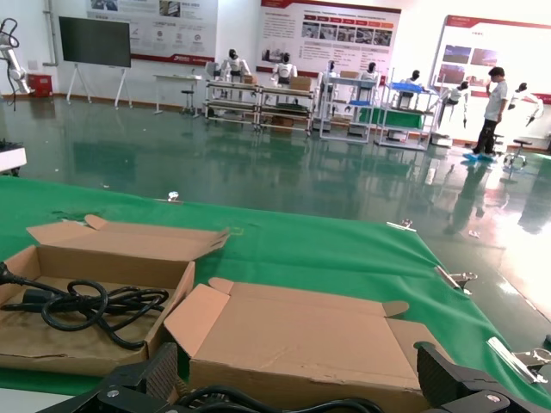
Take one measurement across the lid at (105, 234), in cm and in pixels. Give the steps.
True size ≈ 30.6 cm
Edges: (37, 227), (219, 248)
Apparent size = √((219 - 37)² + (248 - 227)²) = 183 px
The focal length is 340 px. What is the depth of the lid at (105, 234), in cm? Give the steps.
Distance = focal length × true size / apparent size = 340 × 30.6 / 183 = 56.9 cm
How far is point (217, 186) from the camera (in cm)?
329.0
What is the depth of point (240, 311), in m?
0.440
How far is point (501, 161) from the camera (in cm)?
544.6
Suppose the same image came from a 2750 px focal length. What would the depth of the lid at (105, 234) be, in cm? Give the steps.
Distance = focal length × true size / apparent size = 2750 × 30.6 / 183 = 459.8 cm
